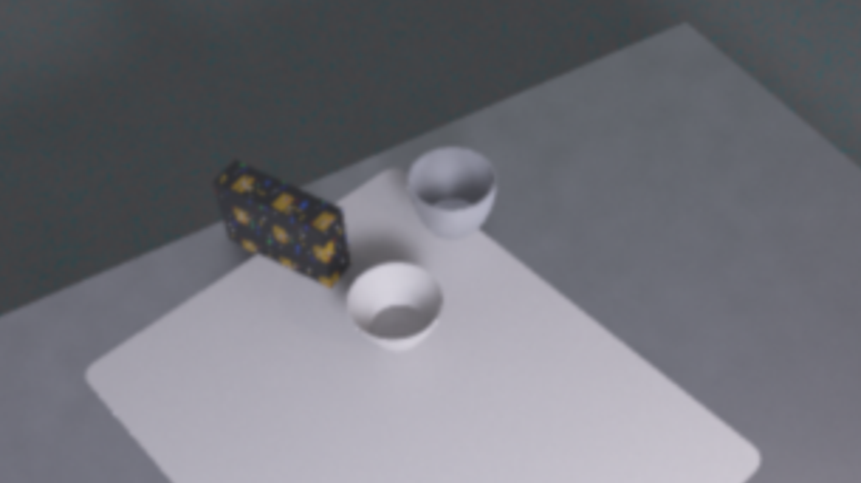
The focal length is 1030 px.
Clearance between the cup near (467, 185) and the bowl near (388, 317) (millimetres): 66
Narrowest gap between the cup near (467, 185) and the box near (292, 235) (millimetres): 82
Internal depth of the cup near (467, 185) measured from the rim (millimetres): 66
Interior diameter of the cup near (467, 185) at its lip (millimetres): 92
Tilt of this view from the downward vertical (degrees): 40
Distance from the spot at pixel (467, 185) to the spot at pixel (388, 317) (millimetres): 195
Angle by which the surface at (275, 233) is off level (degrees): 90
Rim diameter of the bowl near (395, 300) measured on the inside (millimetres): 97
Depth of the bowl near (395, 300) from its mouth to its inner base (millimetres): 45
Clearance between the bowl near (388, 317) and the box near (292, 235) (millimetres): 42
